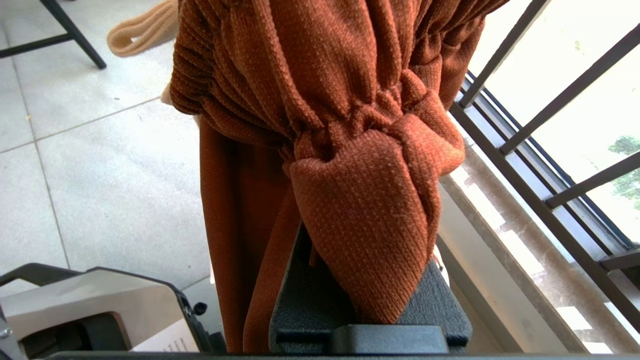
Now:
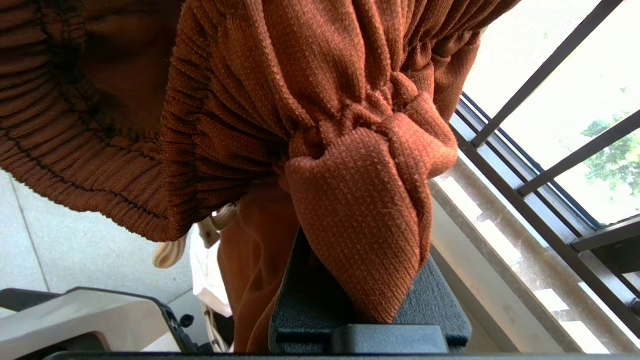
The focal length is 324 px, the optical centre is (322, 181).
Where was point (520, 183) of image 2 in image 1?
[548, 194]
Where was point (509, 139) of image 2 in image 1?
[539, 149]
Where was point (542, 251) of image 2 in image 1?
[567, 266]
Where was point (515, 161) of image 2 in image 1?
[545, 172]
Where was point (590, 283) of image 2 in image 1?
[618, 303]
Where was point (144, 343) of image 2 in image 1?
[158, 328]
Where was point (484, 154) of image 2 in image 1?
[512, 162]
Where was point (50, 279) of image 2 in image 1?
[71, 257]
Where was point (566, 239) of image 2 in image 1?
[595, 256]
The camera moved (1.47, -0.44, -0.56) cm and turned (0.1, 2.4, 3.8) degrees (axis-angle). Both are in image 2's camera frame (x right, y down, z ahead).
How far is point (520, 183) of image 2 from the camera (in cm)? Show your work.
Same point in image 1: (548, 194)
Lens distortion: small
With the camera's turn undone = (548, 194) rotated by (-0.1, -2.4, -3.8) degrees = (529, 180)
Shift in x = 529 − 520 = 9 px, too small to triangulate
Estimated depth ≈ 60.4 cm
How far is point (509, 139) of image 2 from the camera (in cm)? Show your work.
Same point in image 1: (539, 149)
Lens distortion: small
With the camera's turn undone = (539, 149) rotated by (-0.1, -2.4, -3.8) degrees = (517, 137)
Shift in x = 517 − 509 = 8 px, too small to triangulate
Estimated depth ≈ 63.3 cm
